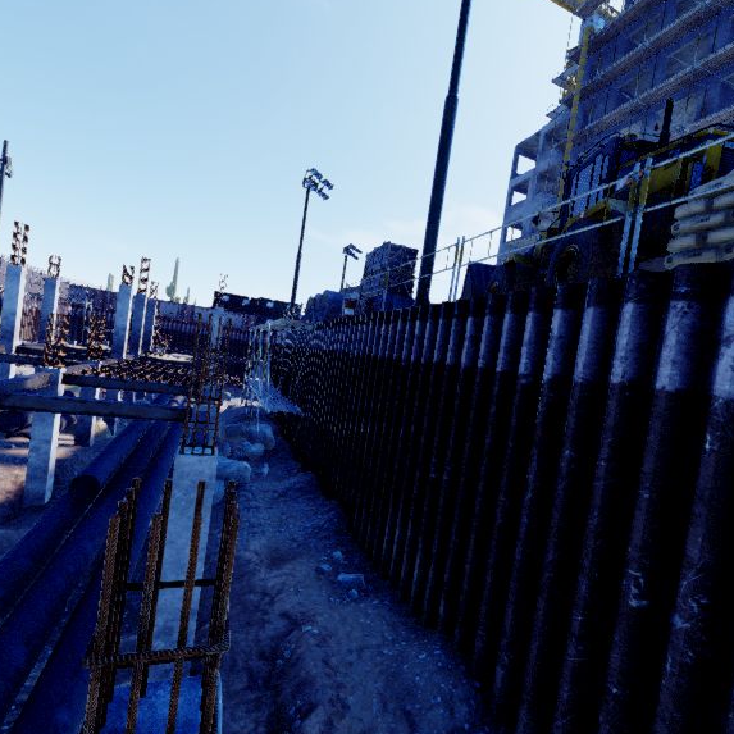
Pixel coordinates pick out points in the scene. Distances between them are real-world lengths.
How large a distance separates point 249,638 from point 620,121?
41.9 metres

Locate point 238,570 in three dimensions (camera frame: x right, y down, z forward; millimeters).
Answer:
(-3006, 4808, 9592)

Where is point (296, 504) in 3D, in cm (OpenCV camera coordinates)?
(-237, 465, 1379)

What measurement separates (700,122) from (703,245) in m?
30.1

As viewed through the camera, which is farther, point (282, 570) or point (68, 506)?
point (68, 506)

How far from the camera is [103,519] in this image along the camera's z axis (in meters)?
9.87

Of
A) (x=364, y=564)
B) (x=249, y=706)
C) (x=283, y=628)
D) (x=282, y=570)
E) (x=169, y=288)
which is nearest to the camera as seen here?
(x=249, y=706)

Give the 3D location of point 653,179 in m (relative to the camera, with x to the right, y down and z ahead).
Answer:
(5.01, -3.25, 7.14)

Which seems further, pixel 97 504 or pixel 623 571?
pixel 97 504

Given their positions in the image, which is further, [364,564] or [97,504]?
[97,504]

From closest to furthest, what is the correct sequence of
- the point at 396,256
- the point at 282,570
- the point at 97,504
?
the point at 282,570 < the point at 97,504 < the point at 396,256

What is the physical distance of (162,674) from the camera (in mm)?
6301

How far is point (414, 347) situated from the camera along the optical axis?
9098 mm

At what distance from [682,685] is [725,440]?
2180mm

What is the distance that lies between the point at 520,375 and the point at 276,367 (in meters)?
24.6

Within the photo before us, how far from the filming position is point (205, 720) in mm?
1715

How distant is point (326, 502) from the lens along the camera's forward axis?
13.4 m

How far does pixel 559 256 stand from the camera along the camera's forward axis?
28.0ft

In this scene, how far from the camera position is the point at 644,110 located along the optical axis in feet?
102

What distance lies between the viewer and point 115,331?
76.2 ft

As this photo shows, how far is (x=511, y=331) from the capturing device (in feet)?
20.4

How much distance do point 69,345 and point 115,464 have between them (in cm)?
2055

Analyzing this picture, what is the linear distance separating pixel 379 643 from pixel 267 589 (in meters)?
2.98
